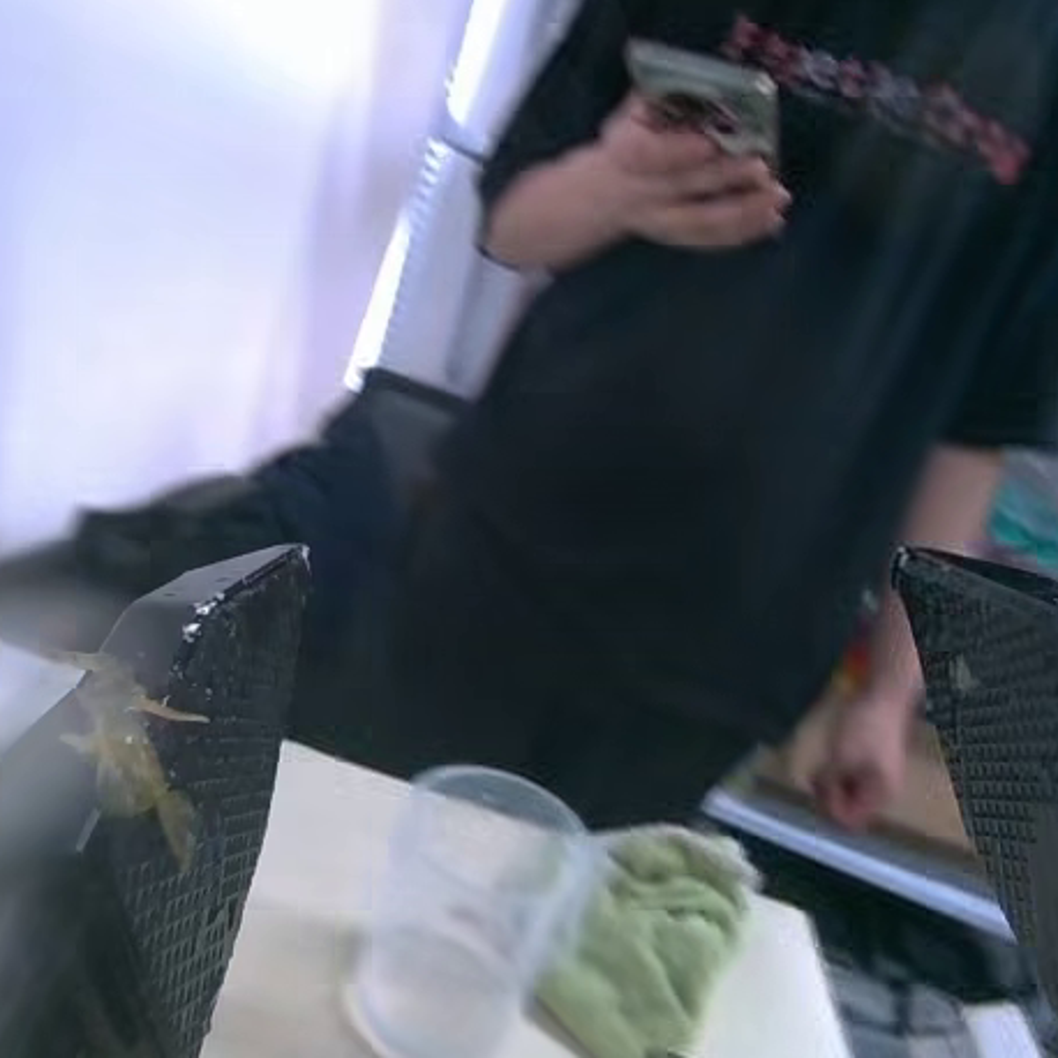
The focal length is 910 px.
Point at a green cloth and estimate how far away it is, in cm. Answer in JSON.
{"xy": [629, 989], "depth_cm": 47.0}
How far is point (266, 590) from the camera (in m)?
0.09
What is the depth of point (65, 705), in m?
0.06
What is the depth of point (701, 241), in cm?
61.7
